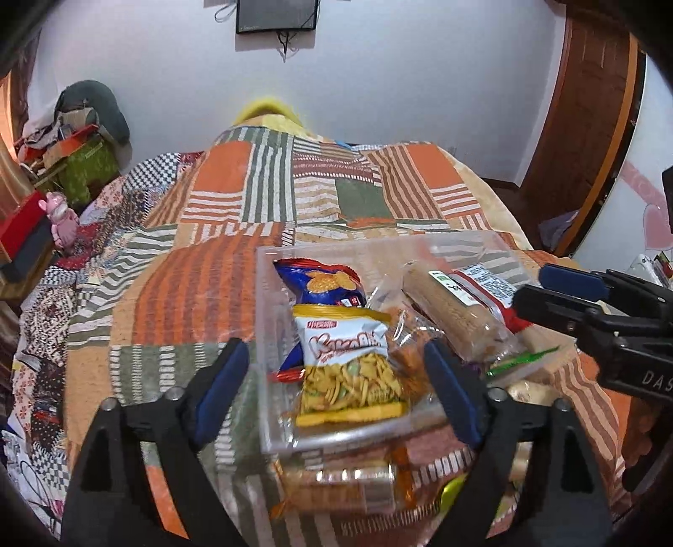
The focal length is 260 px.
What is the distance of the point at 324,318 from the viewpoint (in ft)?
0.557

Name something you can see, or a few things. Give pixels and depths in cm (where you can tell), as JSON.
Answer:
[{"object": "yellow snack bag", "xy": [345, 370], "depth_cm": 14.7}, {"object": "clear plastic box", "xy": [269, 337]}, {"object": "pink toy", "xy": [59, 219]}, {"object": "orange-trimmed pack", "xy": [341, 488], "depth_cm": 12.8}, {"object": "wooden door", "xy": [589, 126]}, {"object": "blue chips bag", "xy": [320, 282], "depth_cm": 20.0}]

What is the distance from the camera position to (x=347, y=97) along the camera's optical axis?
4.102 ft

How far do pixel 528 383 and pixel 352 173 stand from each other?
0.509 metres

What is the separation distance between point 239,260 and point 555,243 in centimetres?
183.5

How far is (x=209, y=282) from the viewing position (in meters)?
0.251

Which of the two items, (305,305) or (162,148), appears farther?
(162,148)

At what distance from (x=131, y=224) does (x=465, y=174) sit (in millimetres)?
1021

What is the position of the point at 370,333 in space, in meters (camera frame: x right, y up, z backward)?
(0.021, -0.040, -0.163)

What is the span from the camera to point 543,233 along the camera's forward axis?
1394 millimetres

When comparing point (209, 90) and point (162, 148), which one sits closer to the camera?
point (209, 90)

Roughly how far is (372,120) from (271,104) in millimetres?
615

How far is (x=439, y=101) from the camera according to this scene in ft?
4.356

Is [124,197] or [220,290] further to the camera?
[124,197]

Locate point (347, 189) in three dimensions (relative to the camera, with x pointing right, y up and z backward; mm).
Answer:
(20, 168, -507)

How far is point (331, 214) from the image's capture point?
0.462 metres

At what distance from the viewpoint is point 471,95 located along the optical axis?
129.7 cm

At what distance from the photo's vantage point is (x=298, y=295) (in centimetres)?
19.8
